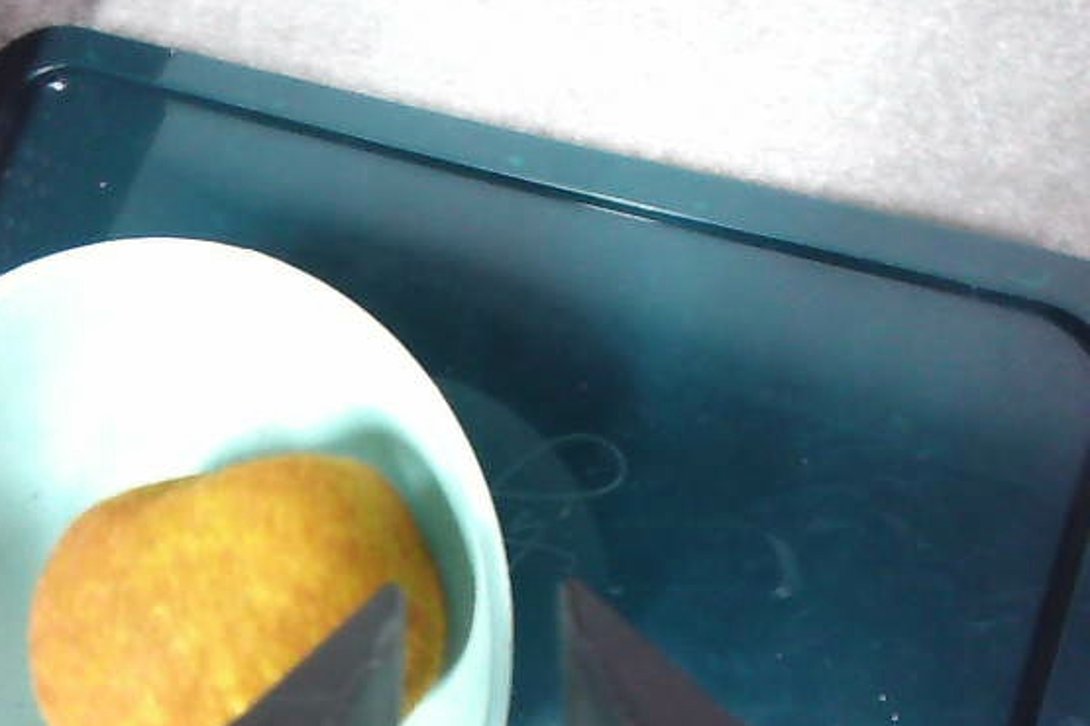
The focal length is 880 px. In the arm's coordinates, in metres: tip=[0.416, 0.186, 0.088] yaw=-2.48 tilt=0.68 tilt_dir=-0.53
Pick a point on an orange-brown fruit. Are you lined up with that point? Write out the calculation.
Orange-brown fruit: at (226, 609)
Going straight down, the gripper lands at: (484, 611)
Gap right in the image: about -0.042 m
Gap up in the image: about 0.000 m
Image right, in the arm's axes = (cos(yaw), sin(yaw)) = (cos(-2.48), sin(-2.48)) = (-0.789, -0.614)
Image up, in the arm's axes = (-sin(yaw), cos(yaw)) = (0.614, -0.789)
Move = gap right * image right + gap up * image up = -0.042 * (-0.789, -0.614) + 0.000 * (0.614, -0.789) = (0.033, 0.026) m
Goal = tip + move = (0.416, 0.186) + (0.033, 0.026) = (0.449, 0.212) m
Length of the move = sqrt(0.033^2 + 0.026^2) = 0.042 m
Lined up (within 0.02 m)? 0.042 >= 0.02, so no
